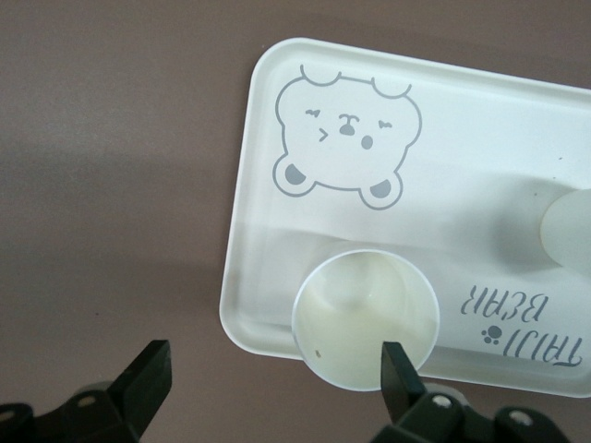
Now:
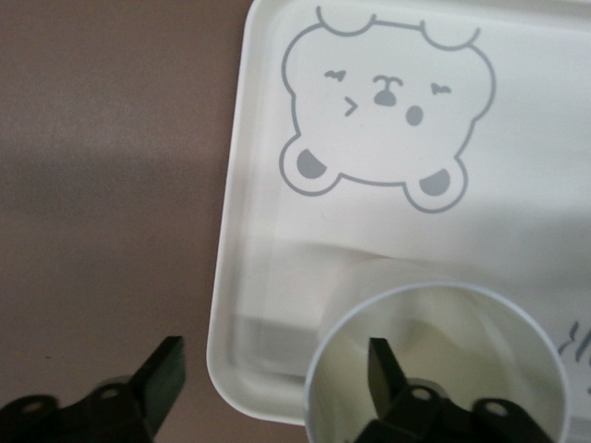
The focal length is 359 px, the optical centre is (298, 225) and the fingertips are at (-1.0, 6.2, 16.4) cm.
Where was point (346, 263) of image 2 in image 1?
[318, 244]
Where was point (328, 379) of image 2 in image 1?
[304, 318]
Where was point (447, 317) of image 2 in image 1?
[386, 284]
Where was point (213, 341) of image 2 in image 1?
[224, 299]
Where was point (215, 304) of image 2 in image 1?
[226, 273]
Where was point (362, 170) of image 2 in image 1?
[331, 179]
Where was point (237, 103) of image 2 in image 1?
[245, 130]
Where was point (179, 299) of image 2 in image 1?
[198, 270]
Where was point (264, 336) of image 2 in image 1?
[260, 296]
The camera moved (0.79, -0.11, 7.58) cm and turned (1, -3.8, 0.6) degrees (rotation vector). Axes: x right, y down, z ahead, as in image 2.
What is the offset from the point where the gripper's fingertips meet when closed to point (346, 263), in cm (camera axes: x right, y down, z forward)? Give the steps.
Match in image 1: (318, 244)
Lens distortion: small
Corrected for the turn = (318, 244) rotated by (-1, 3.8, -0.6) degrees = (342, 250)
Parallax in y = 250 - 263 = -13 px
Pixels from centre = 250 - 225 = 25 px
Depth = (focal length * move down - pixels from centre * move ahead) / parallax = (359 * (-0.11) - 25 * 7.58) / (-13) = (-39.49 - 189.5) / (-13) = -228.99 / (-13) = 17.6 cm
Right of the camera = (x - centre x) * depth / focal length = (346 - 298) * 17.6 / 359 = 2.4 cm
Down from the camera = (y - centre y) * depth / focal length = (263 - 225) * 17.6 / 359 = 1.9 cm
Offset = (right, down, depth) - fingertips = (2.4, 1.9, 17.6) - (-1.0, 6.2, 16.4) = (3.4, -4.3, 1.2) cm
Would the fingertips close on that exact spot? no
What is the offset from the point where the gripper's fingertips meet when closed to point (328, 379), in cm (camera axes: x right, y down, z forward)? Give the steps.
Match in image 1: (304, 318)
Lens distortion: small
Corrected for the turn = (304, 318) rotated by (-1, 3.8, -0.6) degrees = (329, 325)
Parallax in y = 325 - 379 = -54 px
Pixels from centre = 325 - 225 = 100 px
Depth = (focal length * move down - pixels from centre * move ahead) / parallax = (359 * (-0.11) - 100 * 7.58) / (-54) = (-39.49 - 758) / (-54) = -797.49 / (-54) = 14.8 cm
Right of the camera = (x - centre x) * depth / focal length = (328 - 298) * 14.8 / 359 = 1.2 cm
Down from the camera = (y - centre y) * depth / focal length = (379 - 225) * 14.8 / 359 = 6.3 cm
Offset = (right, down, depth) - fingertips = (1.2, 6.3, 14.8) - (-1.0, 6.2, 16.4) = (2.2, 0.1, -1.6) cm
Would the fingertips close on that exact spot? maybe
